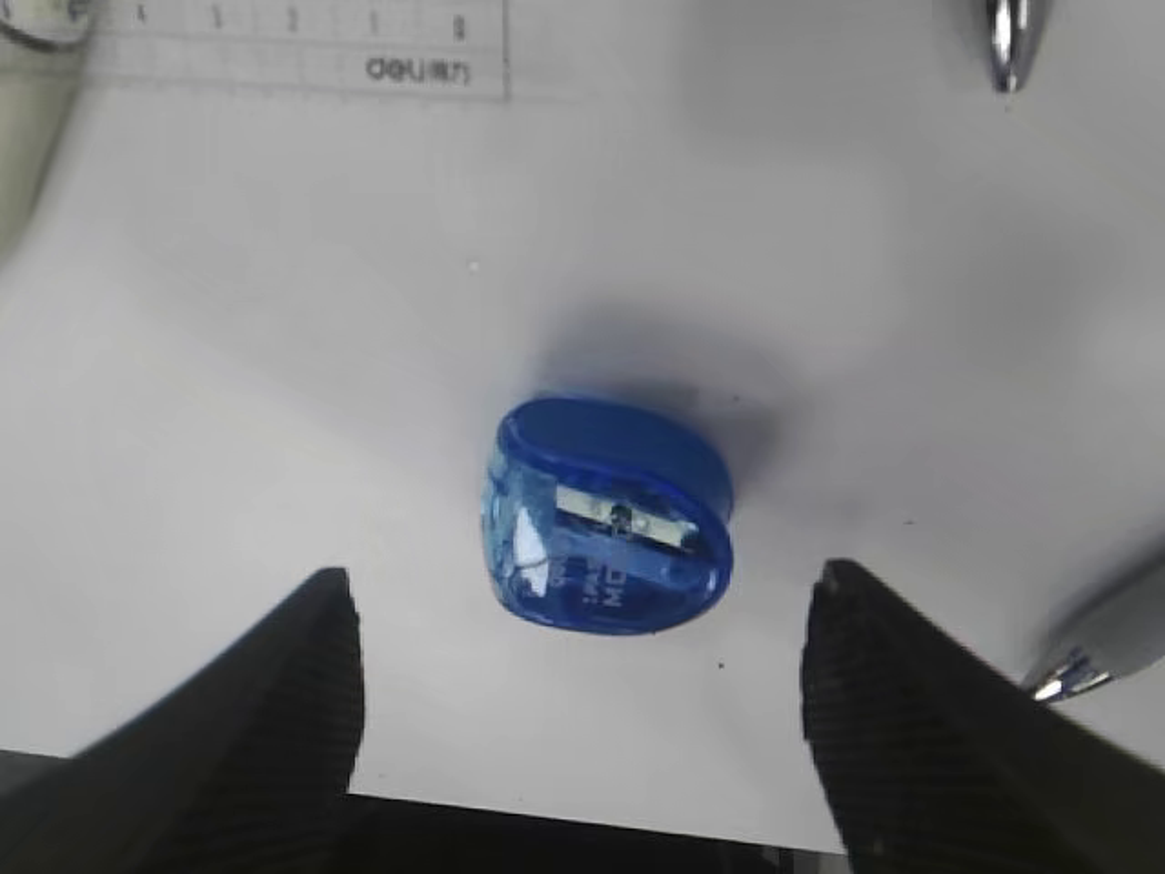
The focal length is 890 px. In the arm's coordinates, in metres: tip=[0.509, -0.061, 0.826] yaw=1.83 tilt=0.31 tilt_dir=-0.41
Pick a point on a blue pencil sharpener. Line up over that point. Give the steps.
Blue pencil sharpener: pixel (608, 499)
Where the gripper would land: (597, 502)
Error right in the picture ≈ 0.002 m
Error up in the picture ≈ 0.000 m
Picture right, in the arm's axes = (cos(yaw), sin(yaw)) = (cos(1.83), sin(1.83)) = (-0.256, 0.967)
Picture up, in the arm's axes = (-sin(yaw), cos(yaw)) = (-0.967, -0.256)
Move = error right × picture right + error up × picture up = 0.002 × (-0.256, 0.967) + 0.000 × (-0.967, -0.256) = (-0.001, 0.002) m
Goal = tip + move = (0.509, -0.061) + (-0.001, 0.002) = (0.508, -0.059) m
Length of the move = √((-0.001)² + 0.002²) = 0.002 m
Lined up to begin with (within 0.02 m)? 0.002 < 0.02, so yes
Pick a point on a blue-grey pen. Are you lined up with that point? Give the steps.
Blue-grey pen: pixel (1114, 638)
Where the gripper would land: (597, 502)
Error right in the picture ≈ 0.084 m
Error up in the picture ≈ -0.024 m
Picture right, in the arm's axes = (cos(yaw), sin(yaw)) = (cos(1.83), sin(1.83)) = (-0.256, 0.967)
Picture up, in the arm's axes = (-sin(yaw), cos(yaw)) = (-0.967, -0.256)
Move = error right × picture right + error up × picture up = 0.084 × (-0.256, 0.967) + (-0.024) × (-0.967, -0.256) = (0.002, 0.087) m
Goal = tip + move = (0.509, -0.061) + (0.002, 0.087) = (0.511, 0.026) m
Length of the move = √(0.002² + 0.087²) = 0.087 m
Lined up (within 0.02 m)? 0.087 ≥ 0.02, so no
